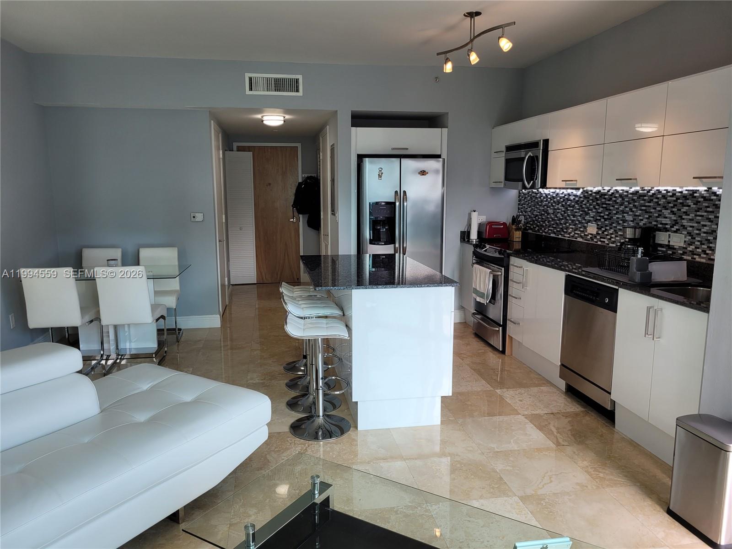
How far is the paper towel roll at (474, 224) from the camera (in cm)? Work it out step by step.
Edges: (474, 210), (473, 242)
Real size ≈ 33.1 cm
Apparent size = √((474 - 473)² + (242 - 210)²) = 32 px
Focal length ≈ 550 px
Depth = focal length × real size / apparent size = 550 × 33.1 / 32 = 568.9 cm
